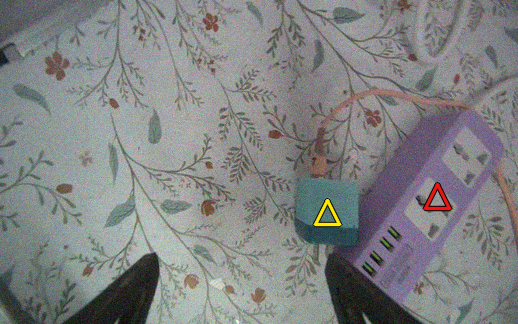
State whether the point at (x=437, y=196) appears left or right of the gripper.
Right
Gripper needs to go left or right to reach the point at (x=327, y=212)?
Right
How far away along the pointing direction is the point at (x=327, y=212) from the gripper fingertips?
37 mm
